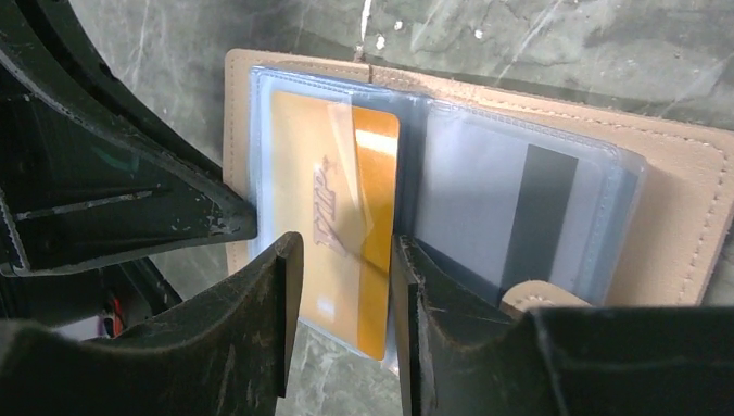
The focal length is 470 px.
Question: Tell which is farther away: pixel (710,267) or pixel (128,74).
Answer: pixel (128,74)

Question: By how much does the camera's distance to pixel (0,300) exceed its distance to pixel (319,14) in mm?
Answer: 155

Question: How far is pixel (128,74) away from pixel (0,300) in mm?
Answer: 179

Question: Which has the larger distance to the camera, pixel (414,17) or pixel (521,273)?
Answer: pixel (414,17)

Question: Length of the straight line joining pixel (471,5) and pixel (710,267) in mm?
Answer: 84

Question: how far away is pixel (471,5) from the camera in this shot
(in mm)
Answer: 125

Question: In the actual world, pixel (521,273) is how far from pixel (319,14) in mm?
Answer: 114

